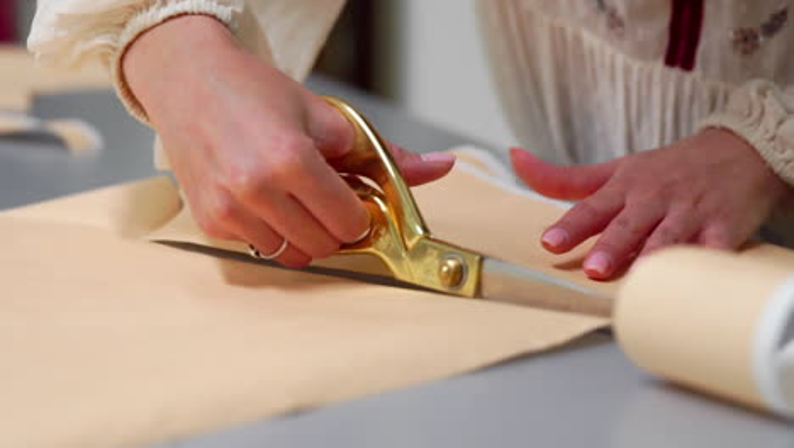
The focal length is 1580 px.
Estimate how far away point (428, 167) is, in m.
0.838
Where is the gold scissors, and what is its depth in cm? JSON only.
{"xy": [433, 253], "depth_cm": 78.4}
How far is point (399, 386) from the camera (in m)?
0.697
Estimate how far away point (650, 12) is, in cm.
100.4
